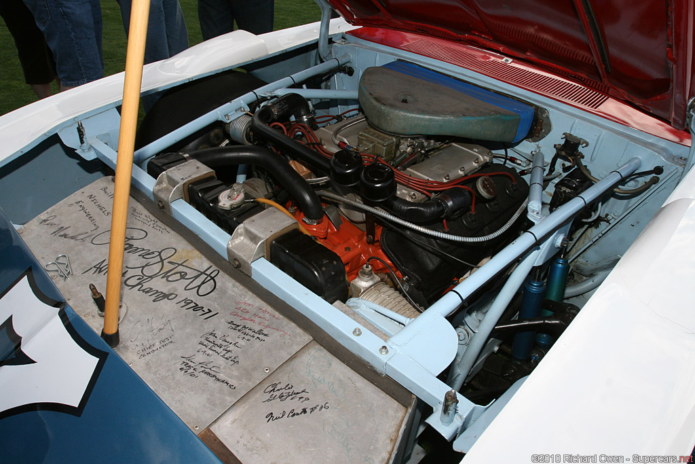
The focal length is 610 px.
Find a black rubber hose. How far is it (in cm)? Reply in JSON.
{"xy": [271, 166], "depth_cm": 164.3}
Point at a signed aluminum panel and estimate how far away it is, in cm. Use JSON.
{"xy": [165, 306], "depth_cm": 133.5}
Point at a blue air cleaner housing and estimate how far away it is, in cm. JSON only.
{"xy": [438, 106], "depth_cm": 170.7}
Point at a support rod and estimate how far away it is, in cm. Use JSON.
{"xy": [514, 251], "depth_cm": 140.1}
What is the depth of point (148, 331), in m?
1.283
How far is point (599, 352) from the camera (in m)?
1.115
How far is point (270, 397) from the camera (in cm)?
118.1
